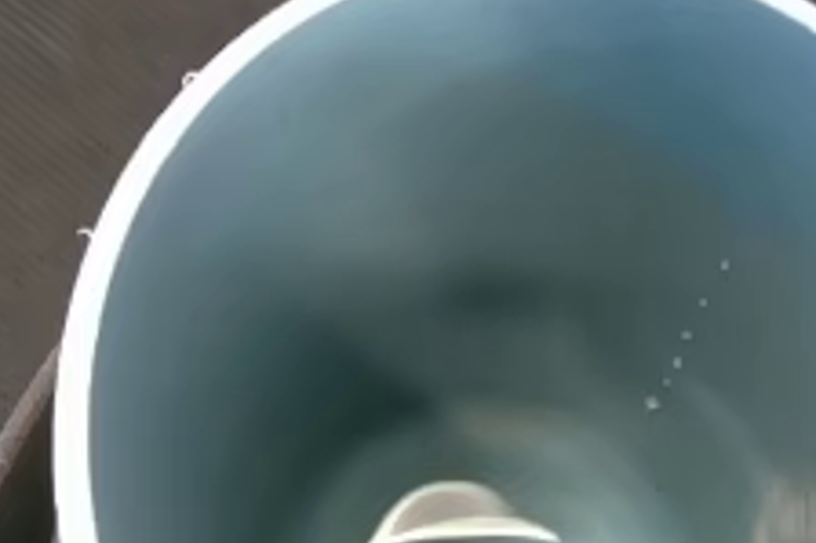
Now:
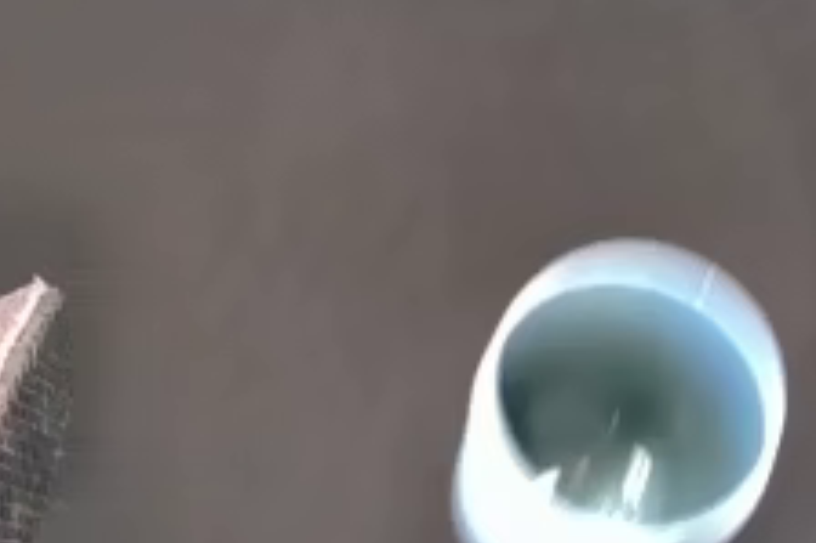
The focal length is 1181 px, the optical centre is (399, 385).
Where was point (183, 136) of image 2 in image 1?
out of view
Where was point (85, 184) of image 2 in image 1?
out of view
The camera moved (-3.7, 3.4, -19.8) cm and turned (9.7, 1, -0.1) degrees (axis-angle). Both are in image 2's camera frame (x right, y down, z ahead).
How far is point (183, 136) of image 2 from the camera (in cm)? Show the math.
In image 1: out of view, so can't triangulate
Depth by eye: about 40.9 cm
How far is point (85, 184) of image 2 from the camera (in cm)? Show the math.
In image 1: out of view, so can't triangulate
Depth by eye: about 40.4 cm
